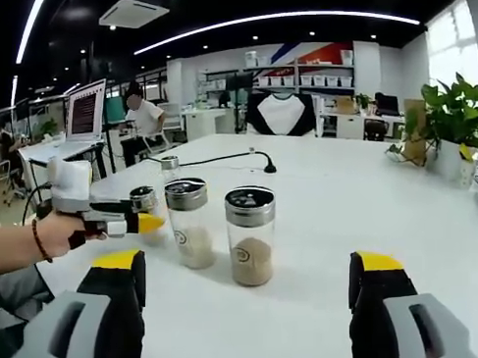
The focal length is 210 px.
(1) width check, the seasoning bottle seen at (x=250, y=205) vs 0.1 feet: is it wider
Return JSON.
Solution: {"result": true}
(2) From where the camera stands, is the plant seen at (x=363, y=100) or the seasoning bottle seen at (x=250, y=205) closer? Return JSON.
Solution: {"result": "seasoning bottle"}
